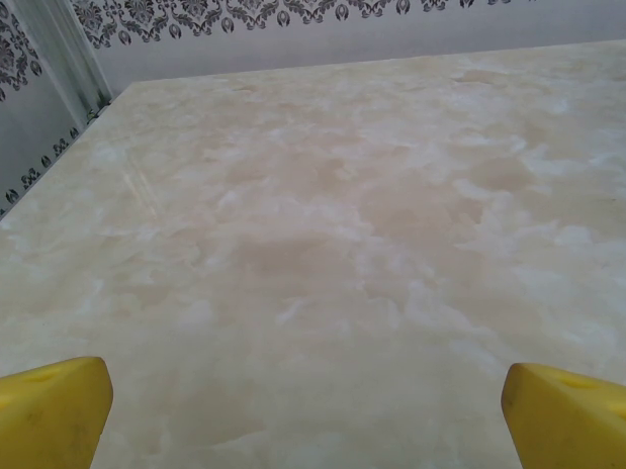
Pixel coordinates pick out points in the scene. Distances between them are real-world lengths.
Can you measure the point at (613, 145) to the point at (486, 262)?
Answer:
142 mm.
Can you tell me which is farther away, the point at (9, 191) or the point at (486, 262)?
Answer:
The point at (9, 191).
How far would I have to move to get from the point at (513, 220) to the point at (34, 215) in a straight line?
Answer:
322 mm.
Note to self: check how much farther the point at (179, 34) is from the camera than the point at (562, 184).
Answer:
184 mm.
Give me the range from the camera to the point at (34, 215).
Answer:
285 mm.
